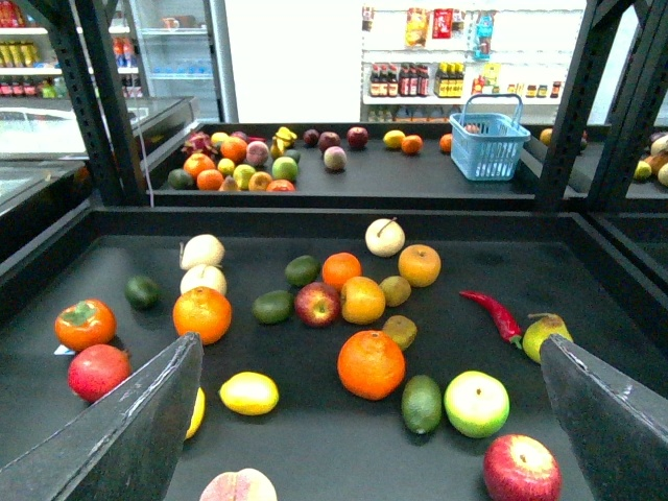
**Question:** Quick one: the lime-like green fruit or the blue basket, which is farther out from the camera?
**Answer:** the blue basket

**Question:** Work out how far the lemon is from the camera's viewpoint.
**Answer:** approx. 22.6 in

**Question:** Quick question, how long is the lemon?
**Answer:** approx. 3.3 in

**Question:** i wonder if the lemon is wider than 4 in
**Answer:** no

**Question:** What is the depth value of the red chilli?
**Answer:** approx. 28.9 in

**Question:** How wide does the lime-like green fruit measure?
**Answer:** approx. 2.2 in

